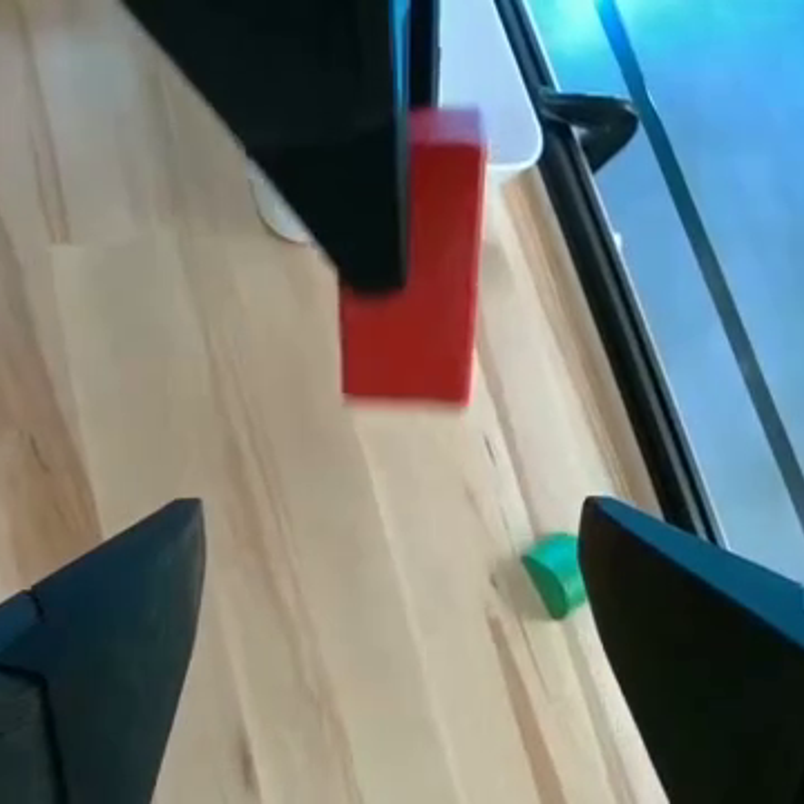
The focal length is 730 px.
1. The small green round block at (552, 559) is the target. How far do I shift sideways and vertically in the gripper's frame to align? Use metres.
right: 0.106 m and down: 0.157 m
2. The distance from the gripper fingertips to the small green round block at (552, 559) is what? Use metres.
0.302 m
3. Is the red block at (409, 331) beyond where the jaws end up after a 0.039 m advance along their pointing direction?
yes
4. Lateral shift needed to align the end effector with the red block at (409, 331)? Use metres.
right: 0.006 m
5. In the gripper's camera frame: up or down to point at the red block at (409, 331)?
up
